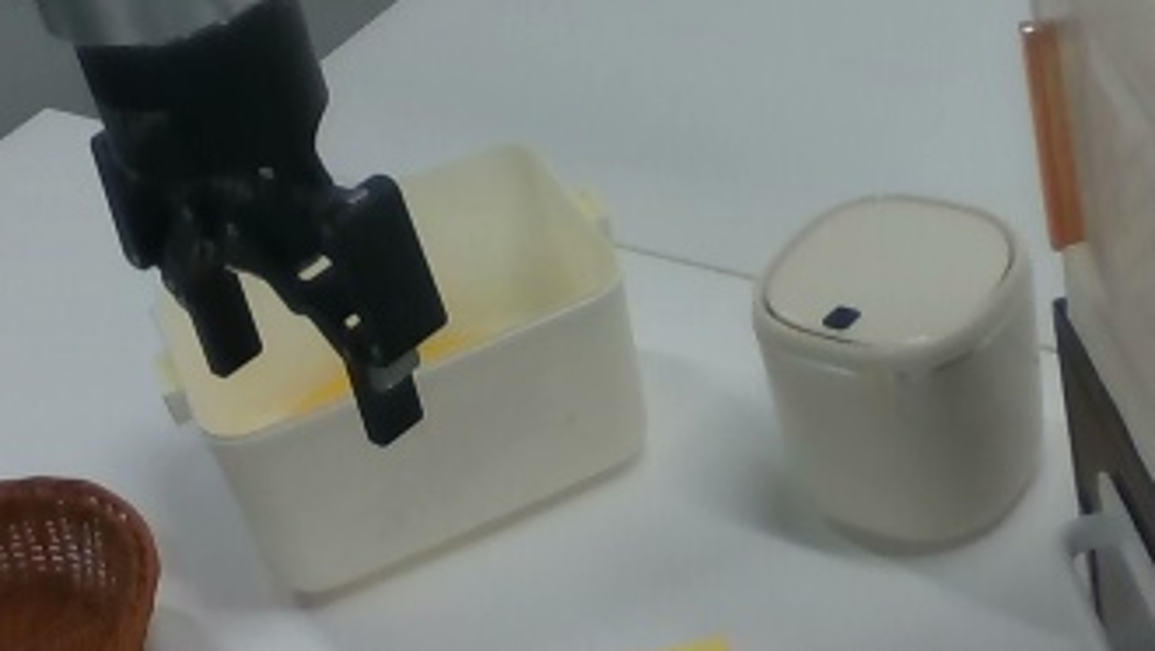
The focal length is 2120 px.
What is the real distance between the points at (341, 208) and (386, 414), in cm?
8.9
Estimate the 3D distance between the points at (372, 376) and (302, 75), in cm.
10.7
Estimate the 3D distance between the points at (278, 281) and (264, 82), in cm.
7.3
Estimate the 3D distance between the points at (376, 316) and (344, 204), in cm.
3.9
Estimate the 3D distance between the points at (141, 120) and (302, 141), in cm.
5.3
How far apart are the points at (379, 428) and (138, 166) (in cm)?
12.5
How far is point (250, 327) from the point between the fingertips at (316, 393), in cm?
4.6
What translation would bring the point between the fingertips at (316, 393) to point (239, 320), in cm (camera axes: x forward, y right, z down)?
2.3, -3.2, -2.6
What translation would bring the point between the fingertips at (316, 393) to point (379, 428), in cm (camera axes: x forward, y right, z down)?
-4.2, 2.7, 0.9
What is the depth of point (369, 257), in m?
0.689
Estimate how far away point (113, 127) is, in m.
0.695
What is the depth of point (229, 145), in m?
0.685
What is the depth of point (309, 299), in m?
0.714
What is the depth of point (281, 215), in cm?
70.3
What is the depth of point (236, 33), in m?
0.679
